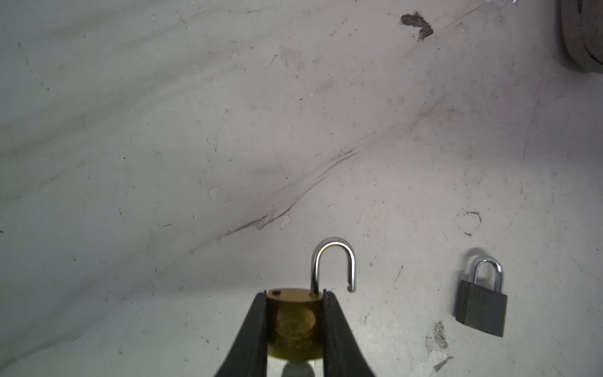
Query: How far does the camera sit from pixel (117, 286)?
Result: 143 mm
Query: how far away is pixel (299, 220) from the camera in this shot
Result: 160 mm
Query: depth of pixel (183, 193)
Result: 155 mm
Query: ok so pixel (461, 141) and pixel (44, 321), which one is further away from the camera in this shot
Result: pixel (461, 141)
Query: Give the depth of pixel (61, 92) relative to the camera.
Result: 156 mm
Query: Tell me the distance from the camera to pixel (219, 103).
Result: 166 mm
Query: Report the point-to-point distance between pixel (117, 286) and pixel (461, 141).
Result: 284 mm
